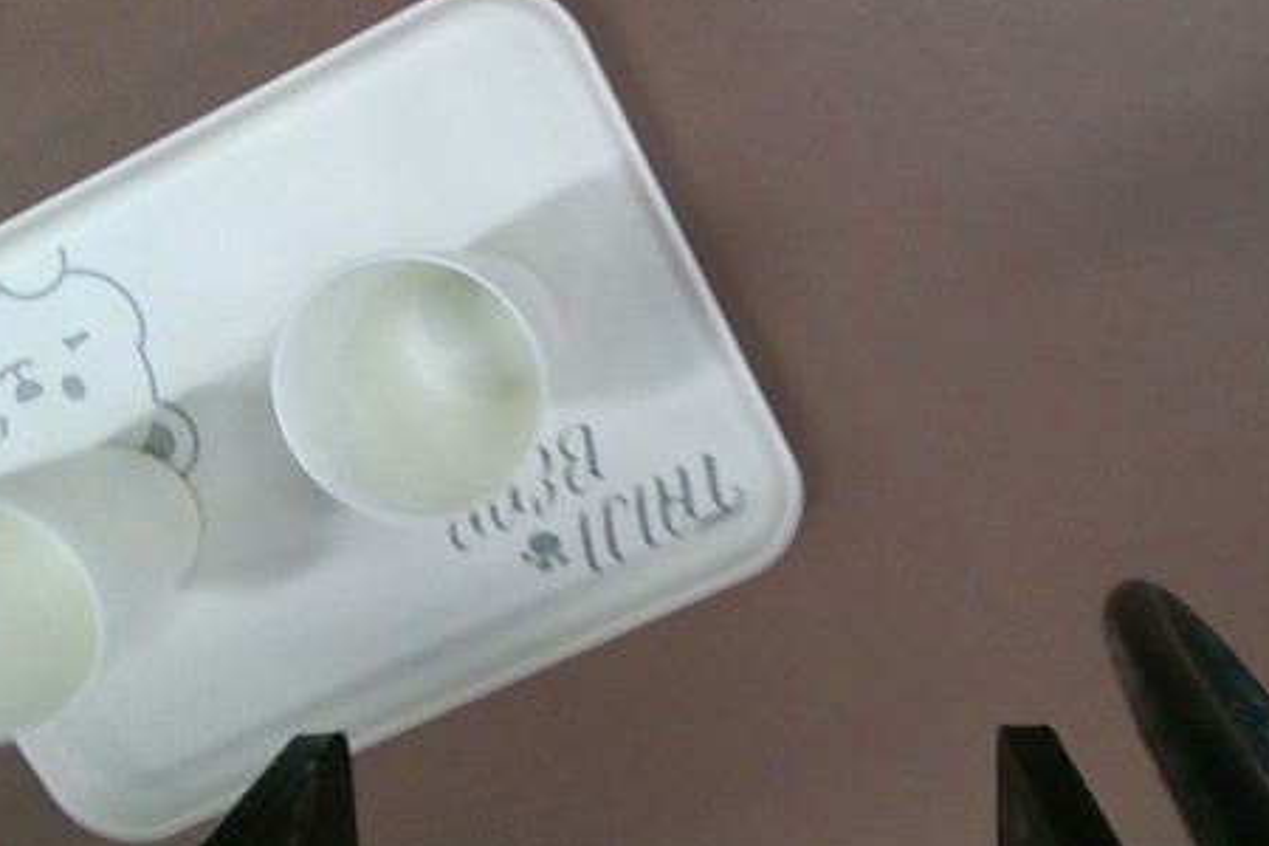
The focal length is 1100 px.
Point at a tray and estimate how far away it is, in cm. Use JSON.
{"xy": [461, 128], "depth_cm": 36.1}
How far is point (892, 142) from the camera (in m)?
0.363
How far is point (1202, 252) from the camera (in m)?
0.370
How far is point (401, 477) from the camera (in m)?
0.326
